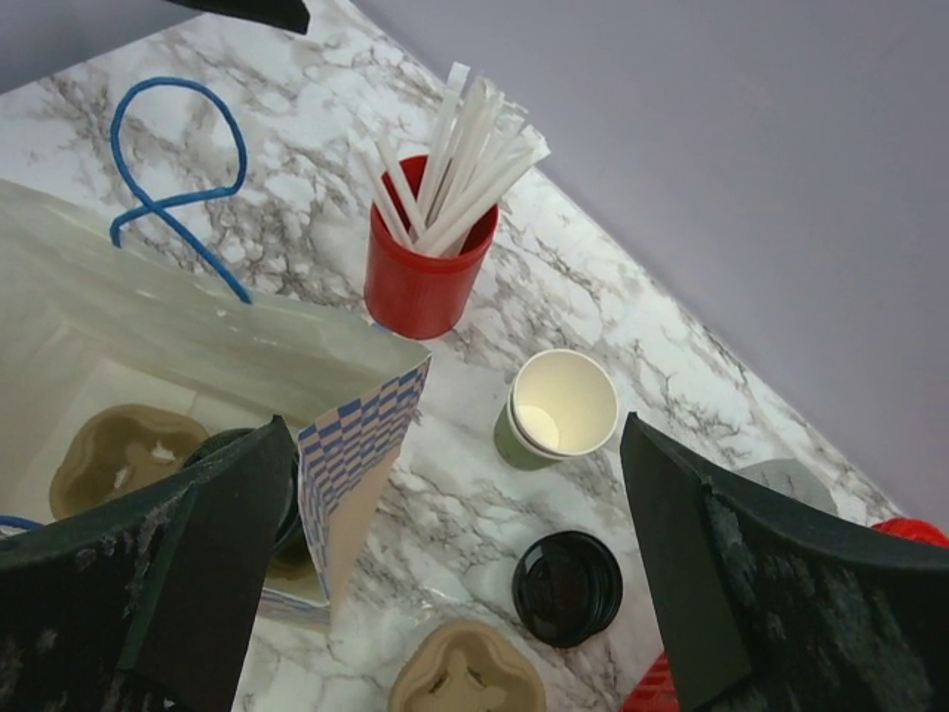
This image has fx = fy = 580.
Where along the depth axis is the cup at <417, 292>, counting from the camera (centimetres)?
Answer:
It's roughly 50.6 centimetres from the lens.
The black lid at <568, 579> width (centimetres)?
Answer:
My estimate is 10.1 centimetres.
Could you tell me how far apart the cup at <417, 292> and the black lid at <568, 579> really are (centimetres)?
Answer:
Roughly 28.7 centimetres in a straight line.
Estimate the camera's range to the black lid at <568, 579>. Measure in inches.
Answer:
The black lid at <568, 579> sits about 20.4 inches away.
